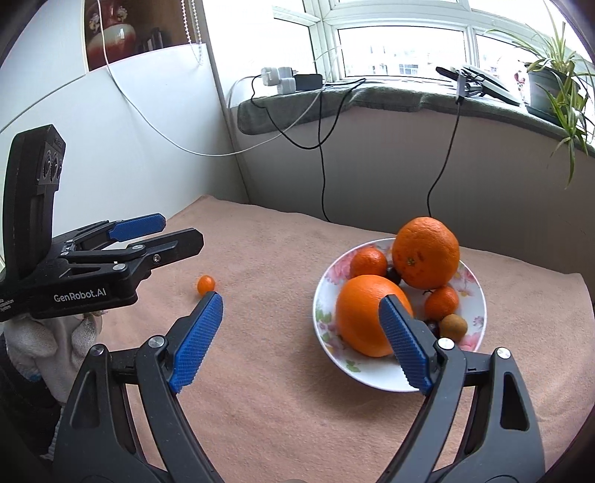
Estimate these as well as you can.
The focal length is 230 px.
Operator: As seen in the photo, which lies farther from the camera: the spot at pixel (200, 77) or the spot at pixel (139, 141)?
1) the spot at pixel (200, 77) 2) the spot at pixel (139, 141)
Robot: 1)
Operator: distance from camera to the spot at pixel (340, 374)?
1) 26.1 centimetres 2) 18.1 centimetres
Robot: 2)
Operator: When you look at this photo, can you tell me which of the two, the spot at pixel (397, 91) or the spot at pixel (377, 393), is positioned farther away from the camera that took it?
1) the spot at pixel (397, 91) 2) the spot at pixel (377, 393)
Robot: 1)
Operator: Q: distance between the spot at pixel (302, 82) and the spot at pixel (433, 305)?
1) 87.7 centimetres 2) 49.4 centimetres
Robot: 2)
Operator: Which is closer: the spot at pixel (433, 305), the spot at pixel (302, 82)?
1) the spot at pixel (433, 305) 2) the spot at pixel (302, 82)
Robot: 1)
